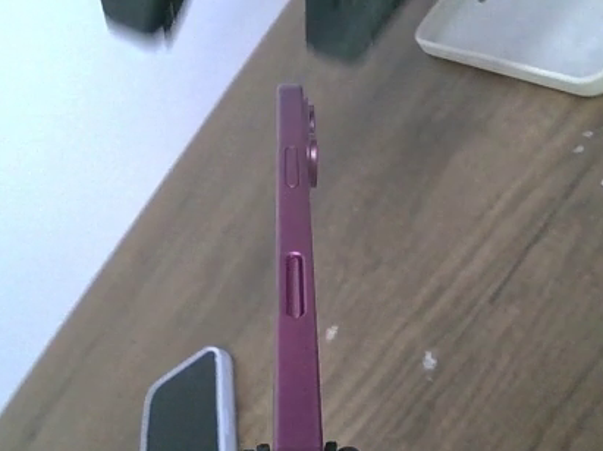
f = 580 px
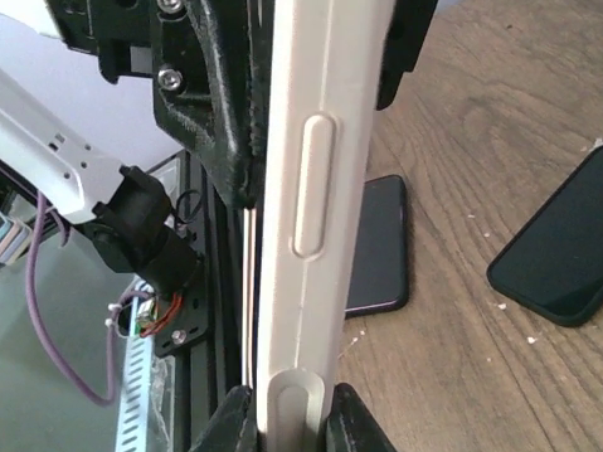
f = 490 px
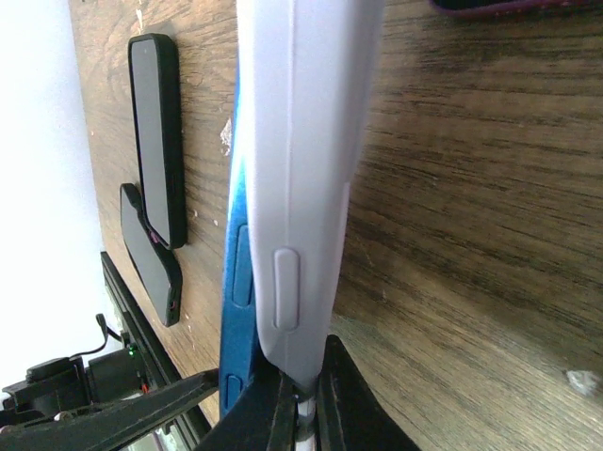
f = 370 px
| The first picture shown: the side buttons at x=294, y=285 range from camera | 4.0in. |
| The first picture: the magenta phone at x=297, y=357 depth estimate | 3.6in. |
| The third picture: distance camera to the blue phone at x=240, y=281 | 2.3in. |
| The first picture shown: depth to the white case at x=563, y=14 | 12.3in. |
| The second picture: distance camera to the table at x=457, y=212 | 17.2in. |
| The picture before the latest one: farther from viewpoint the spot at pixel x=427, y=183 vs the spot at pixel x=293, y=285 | The spot at pixel x=427, y=183. |
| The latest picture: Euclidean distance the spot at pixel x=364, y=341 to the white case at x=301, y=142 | 4.5in. |
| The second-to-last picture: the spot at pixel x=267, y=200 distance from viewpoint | 2.6in. |
